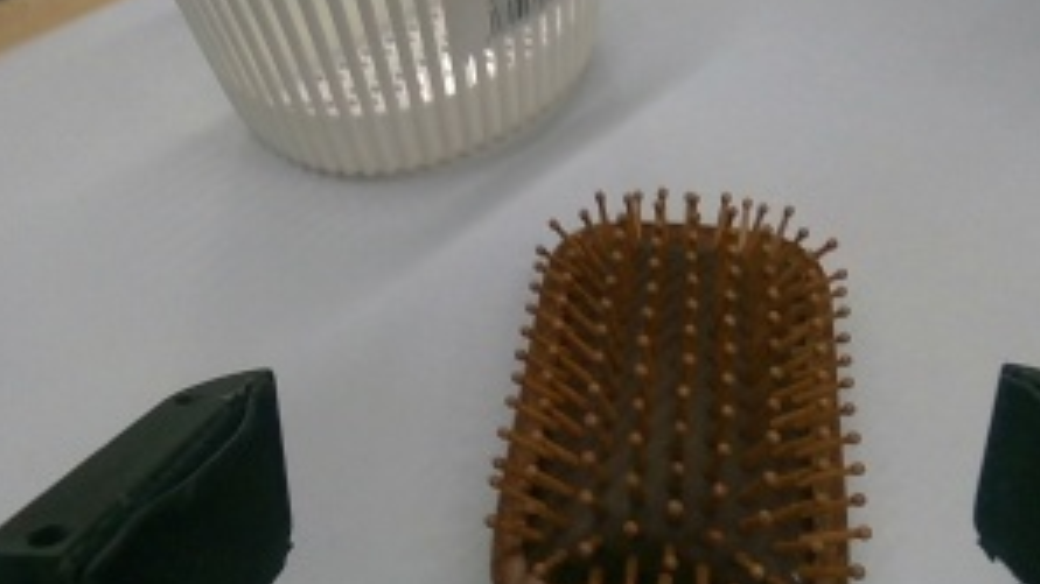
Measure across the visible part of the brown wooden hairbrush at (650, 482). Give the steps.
True size ≈ 8.1 cm
Edge pixels: (495, 482), (845, 482)
Size in pixels = 845 - 495 = 350 px
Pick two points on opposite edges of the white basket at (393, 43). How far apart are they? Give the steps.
True size ≈ 13.4 cm
Edge pixels: (204, 54), (590, 54)
Size in pixels = 590 - 204 = 386 px
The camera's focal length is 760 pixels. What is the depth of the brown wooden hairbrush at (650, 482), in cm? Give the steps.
Distance from the camera = focal length * true size / size in pixels = 760 * 8.1 / 350 = 17.6 cm
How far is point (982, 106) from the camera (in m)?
0.277
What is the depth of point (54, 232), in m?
0.265
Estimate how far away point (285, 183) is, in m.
0.274
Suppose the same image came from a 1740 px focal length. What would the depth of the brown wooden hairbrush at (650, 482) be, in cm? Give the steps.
Distance from the camera = focal length * true size / size in pixels = 1740 * 8.1 / 350 = 40.3 cm
